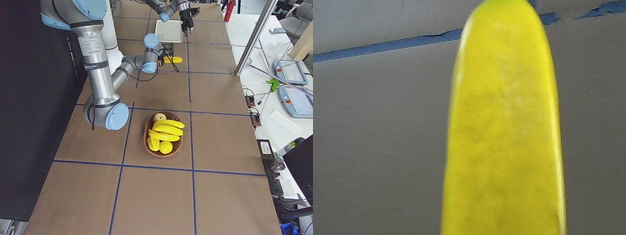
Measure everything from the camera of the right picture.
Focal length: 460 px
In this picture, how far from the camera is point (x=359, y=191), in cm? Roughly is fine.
Depth: 46 cm.
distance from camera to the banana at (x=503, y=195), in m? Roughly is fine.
Roughly 0.12 m.
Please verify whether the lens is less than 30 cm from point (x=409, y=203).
No.
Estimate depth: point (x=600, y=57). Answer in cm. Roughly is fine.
Looks like 35 cm.
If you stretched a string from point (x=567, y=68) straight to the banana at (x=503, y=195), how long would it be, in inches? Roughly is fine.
Just about 10 in.
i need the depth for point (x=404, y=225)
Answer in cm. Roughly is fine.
Estimated at 42 cm.
